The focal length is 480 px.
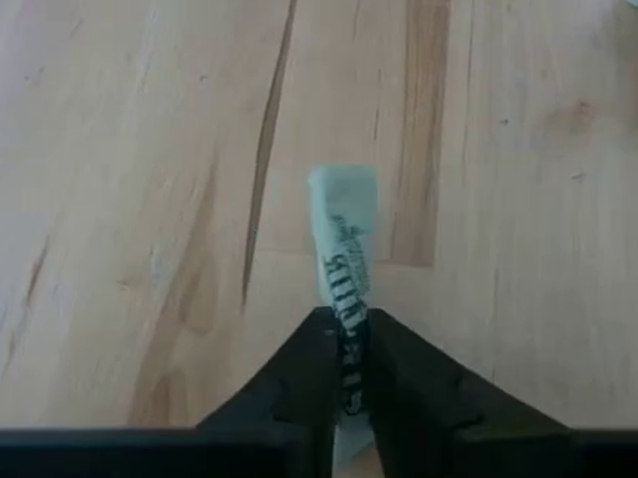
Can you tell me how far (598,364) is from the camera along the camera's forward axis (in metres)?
0.11

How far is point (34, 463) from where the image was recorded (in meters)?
0.03

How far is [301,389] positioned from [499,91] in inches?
3.84

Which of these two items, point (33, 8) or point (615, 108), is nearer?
point (615, 108)

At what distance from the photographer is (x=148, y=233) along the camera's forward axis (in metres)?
0.12

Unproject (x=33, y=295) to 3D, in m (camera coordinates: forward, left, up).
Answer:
(0.119, 0.073, -0.014)

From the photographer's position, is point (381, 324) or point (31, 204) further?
point (31, 204)

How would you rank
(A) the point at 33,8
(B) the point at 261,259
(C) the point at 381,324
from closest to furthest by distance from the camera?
(C) the point at 381,324 → (B) the point at 261,259 → (A) the point at 33,8

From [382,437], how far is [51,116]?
12.2 cm

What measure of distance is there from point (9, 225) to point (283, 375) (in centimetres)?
9.7

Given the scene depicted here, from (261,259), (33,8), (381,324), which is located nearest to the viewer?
(381,324)

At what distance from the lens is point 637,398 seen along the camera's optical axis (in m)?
0.10

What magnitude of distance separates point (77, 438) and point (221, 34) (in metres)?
0.13

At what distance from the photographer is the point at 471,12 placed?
13.4cm

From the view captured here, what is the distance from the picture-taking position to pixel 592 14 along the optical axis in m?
0.13

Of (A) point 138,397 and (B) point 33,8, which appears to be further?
(B) point 33,8

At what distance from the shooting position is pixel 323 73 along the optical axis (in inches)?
5.18

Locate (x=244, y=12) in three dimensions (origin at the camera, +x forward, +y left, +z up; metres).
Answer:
(0.139, 0.022, 0.066)

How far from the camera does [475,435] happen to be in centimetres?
5.4

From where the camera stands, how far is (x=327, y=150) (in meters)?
0.12

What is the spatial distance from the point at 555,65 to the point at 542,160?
1.10 inches

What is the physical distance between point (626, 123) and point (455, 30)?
50mm

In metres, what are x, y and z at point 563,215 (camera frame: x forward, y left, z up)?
(0.116, -0.058, 0.006)
